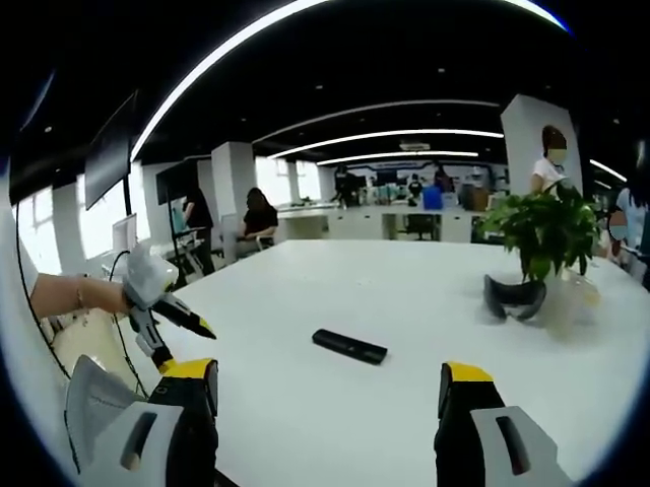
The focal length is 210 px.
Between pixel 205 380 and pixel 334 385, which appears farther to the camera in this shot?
pixel 334 385

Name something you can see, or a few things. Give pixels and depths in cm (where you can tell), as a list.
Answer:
- potted green plant (544, 231)
- remote (349, 346): 37.1 cm

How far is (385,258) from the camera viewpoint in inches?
34.51

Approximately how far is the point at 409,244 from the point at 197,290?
100.2cm

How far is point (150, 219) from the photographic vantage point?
8.792 ft

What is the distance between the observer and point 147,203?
2.60 meters

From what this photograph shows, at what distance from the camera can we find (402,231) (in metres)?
3.24

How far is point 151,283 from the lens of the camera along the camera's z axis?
213mm

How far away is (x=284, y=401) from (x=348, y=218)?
258.8 cm

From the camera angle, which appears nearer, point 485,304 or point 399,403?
point 399,403

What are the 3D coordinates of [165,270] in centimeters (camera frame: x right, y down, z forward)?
(-22.2, 1.4, 23.5)

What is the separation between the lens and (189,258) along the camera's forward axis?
1.98 m

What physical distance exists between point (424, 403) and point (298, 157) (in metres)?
5.32

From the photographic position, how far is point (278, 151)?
13.904 feet

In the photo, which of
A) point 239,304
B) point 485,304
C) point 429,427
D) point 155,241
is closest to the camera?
point 429,427

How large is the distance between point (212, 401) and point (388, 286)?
59.8 centimetres

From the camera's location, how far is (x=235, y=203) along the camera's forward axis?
10.769 ft

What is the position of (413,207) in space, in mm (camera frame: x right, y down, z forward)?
(1288, -778, 2917)
